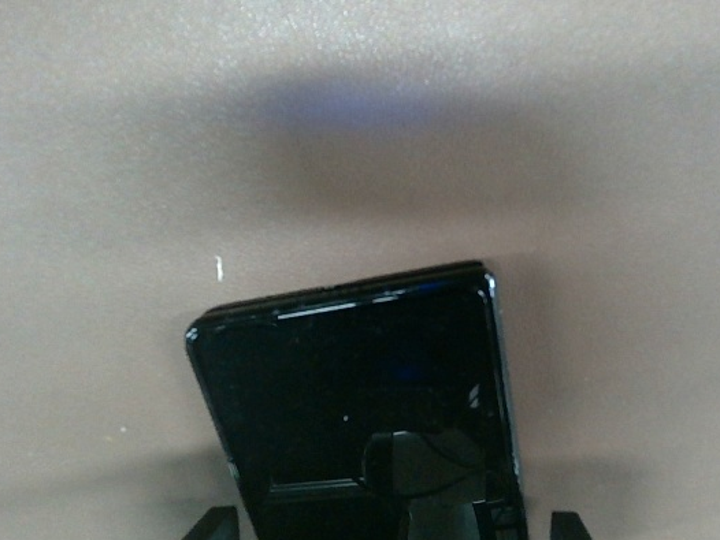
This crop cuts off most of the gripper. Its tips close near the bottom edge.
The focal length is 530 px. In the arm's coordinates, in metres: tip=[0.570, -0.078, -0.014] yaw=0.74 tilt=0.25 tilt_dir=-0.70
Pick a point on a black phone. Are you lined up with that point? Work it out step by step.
Black phone: pixel (316, 372)
Spot straight below the gripper: (399, 522)
Gap right in the picture ≈ -0.017 m
Gap up in the picture ≈ 0.062 m
Picture right, in the arm's axes = (cos(yaw), sin(yaw)) = (cos(0.74), sin(0.74)) = (0.738, 0.674)
Picture up, in the arm's axes = (-sin(yaw), cos(yaw)) = (-0.674, 0.738)
Move = gap right × picture right + gap up × picture up = -0.017 × (0.738, 0.674) + 0.062 × (-0.674, 0.738) = (-0.054, 0.034) m
Target = tip + move = (0.570, -0.078) + (-0.054, 0.034) = (0.516, -0.044) m
Length of the move = √((-0.054)² + 0.034²) = 0.064 m
Lined up (within 0.02 m)? 0.064 ≥ 0.02, so no
